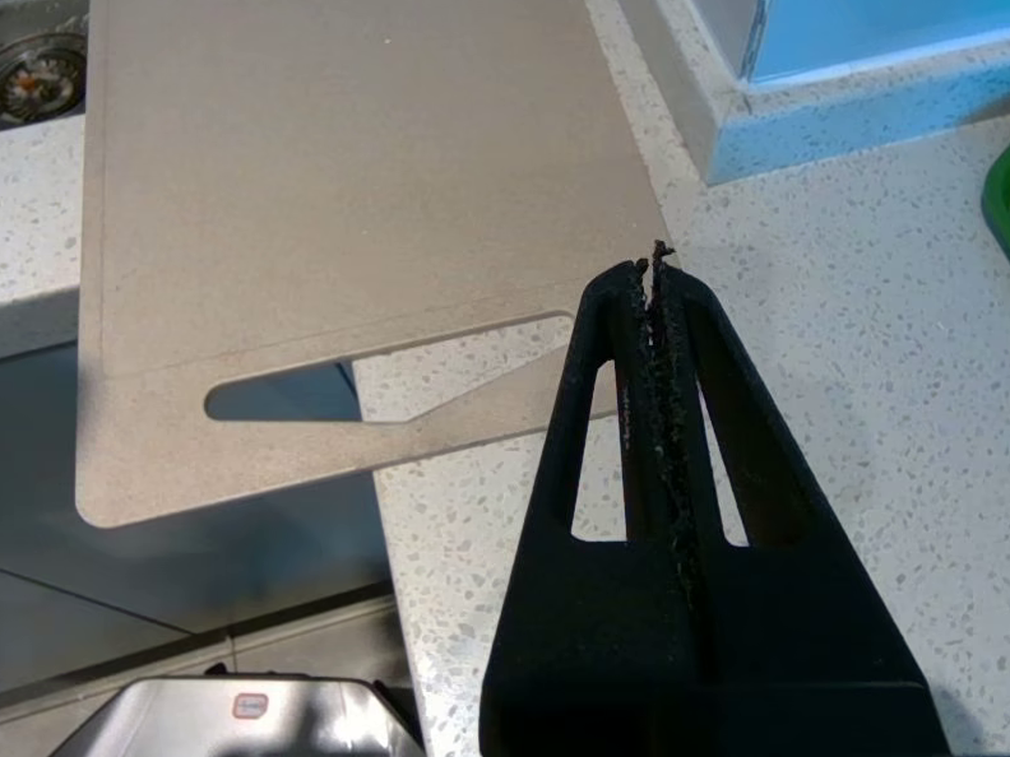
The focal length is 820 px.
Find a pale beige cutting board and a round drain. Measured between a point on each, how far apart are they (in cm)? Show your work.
Pale beige cutting board: at (369, 182), depth ≈ 37.2 cm
Round drain: at (29, 74), depth ≈ 70.2 cm
Offset across the image ≈ 40.5 cm
Depth offset = 70.2 - 37.2 = 33.0 cm
Straight-line distance = sqrt(offset across the image^2 + depth offset^2) = sqrt(40.5^2 + 33.0^2) = 52.2 cm
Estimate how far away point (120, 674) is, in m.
1.107
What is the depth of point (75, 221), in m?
0.370
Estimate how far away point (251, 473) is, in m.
0.303
